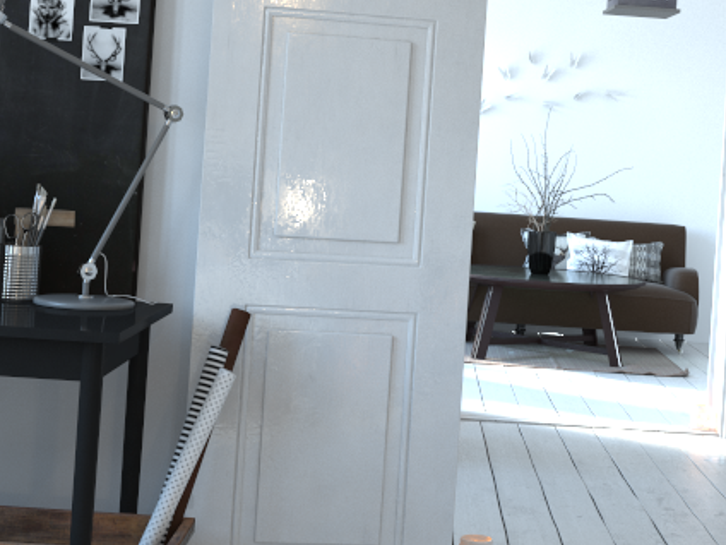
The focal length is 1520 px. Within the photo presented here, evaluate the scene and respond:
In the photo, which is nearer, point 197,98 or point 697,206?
point 197,98

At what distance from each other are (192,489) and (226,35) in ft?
3.50

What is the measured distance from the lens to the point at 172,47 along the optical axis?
3.80 metres

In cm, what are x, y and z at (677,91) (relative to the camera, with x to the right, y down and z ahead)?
(224, -129, 1068)

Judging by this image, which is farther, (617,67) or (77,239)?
(617,67)

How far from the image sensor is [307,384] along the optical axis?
12.2 ft

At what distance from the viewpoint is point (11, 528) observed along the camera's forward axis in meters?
3.59

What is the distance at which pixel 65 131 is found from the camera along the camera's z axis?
12.4 ft

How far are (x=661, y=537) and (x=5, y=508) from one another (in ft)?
7.32

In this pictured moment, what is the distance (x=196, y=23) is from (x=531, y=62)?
7.13 meters

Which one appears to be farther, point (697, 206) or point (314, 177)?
point (697, 206)

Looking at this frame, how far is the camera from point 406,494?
3.76m

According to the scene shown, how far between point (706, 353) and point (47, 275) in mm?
7066

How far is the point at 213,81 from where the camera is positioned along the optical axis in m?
3.63

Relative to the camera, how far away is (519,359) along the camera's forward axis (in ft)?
30.2

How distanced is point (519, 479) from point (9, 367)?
9.47ft

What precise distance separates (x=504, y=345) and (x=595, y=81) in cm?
213

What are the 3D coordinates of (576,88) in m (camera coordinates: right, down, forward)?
(1.52, -1.31, 10.70)

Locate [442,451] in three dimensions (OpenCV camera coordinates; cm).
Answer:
(20, 44, 377)

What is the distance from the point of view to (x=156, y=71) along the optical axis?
3.81 metres

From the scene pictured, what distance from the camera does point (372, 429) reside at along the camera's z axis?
3743 mm

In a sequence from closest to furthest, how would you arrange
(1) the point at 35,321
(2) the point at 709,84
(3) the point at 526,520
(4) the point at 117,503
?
(1) the point at 35,321
(4) the point at 117,503
(3) the point at 526,520
(2) the point at 709,84

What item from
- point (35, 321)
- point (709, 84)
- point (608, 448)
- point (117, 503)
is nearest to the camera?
point (35, 321)
